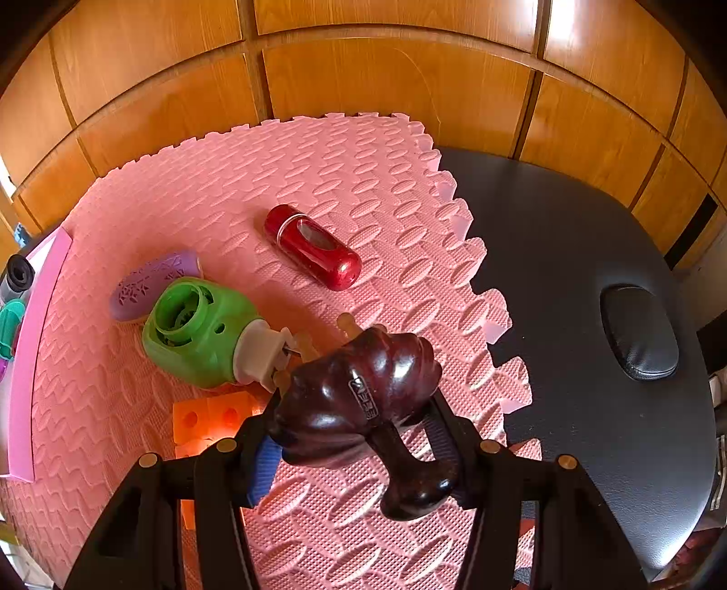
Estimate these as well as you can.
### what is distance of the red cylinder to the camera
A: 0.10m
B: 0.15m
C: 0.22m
B

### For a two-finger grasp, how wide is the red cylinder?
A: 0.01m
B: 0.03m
B

